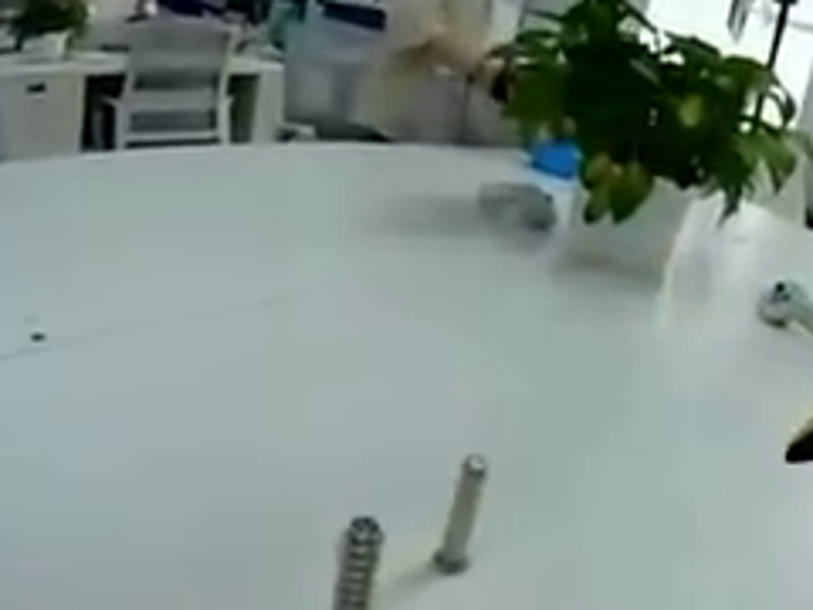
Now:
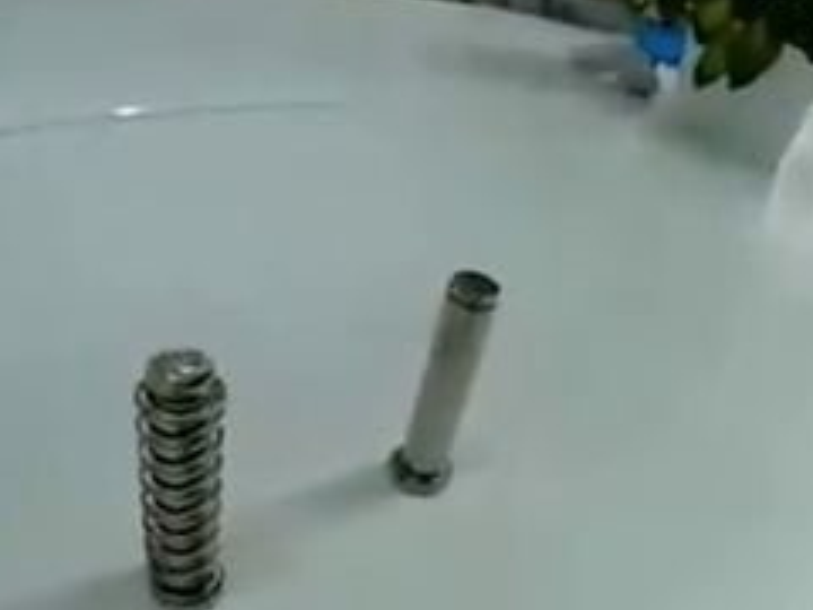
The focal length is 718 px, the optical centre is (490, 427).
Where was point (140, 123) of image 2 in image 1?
[179, 326]
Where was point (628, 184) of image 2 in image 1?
[542, 327]
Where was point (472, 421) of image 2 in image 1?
[474, 527]
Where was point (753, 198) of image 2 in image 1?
[642, 314]
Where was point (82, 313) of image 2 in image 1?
[219, 487]
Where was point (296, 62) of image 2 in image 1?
[268, 247]
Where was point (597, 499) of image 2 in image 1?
[553, 561]
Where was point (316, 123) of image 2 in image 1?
[307, 312]
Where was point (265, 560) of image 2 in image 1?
out of view
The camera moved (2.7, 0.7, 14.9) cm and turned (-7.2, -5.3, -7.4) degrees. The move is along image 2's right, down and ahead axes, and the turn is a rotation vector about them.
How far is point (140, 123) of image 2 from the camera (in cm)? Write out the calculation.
Same point in image 1: (179, 326)
Lens distortion: too large to triangulate
Depth ≈ 33.2 cm
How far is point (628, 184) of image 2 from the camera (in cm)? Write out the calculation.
Same point in image 1: (542, 327)
Lens distortion: too large to triangulate
Depth ≈ 44.8 cm
